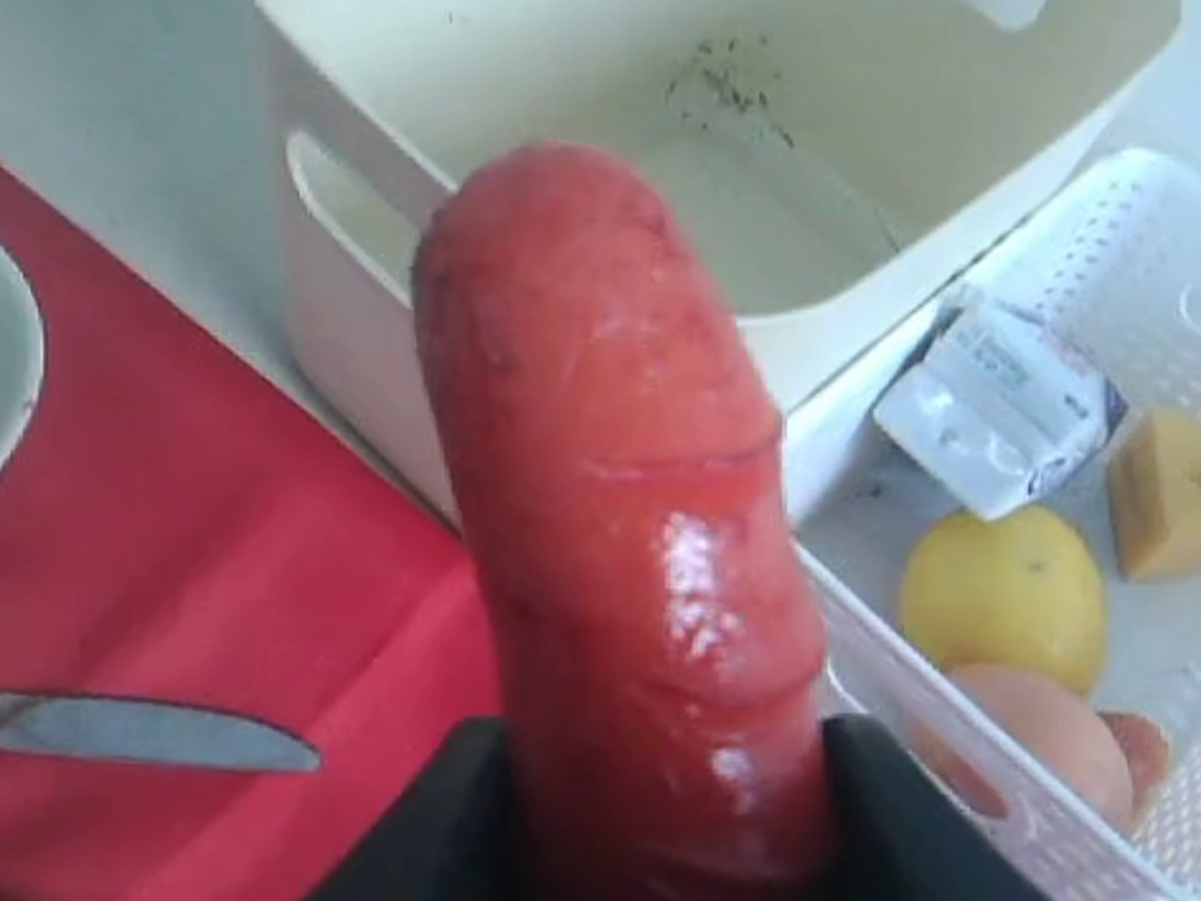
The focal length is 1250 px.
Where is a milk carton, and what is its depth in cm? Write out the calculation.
Location: (1001, 407)
Edge pixels: (930, 346), (1073, 472)
Size in pixels = √((1073 - 930)² + (472 - 346)²) = 191 px
Real size ≈ 5.3 cm
Depth = focal length × real size / size in pixels = 1250 × 5.3 / 191 = 34.7 cm
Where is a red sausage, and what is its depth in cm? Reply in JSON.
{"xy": [625, 562], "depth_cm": 9.0}
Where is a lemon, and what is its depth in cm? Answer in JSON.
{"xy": [1001, 597], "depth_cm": 34.2}
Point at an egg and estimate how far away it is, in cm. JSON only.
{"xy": [1072, 734], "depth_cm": 30.8}
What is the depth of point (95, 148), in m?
0.428
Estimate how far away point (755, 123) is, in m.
0.504
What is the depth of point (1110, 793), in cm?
30.7
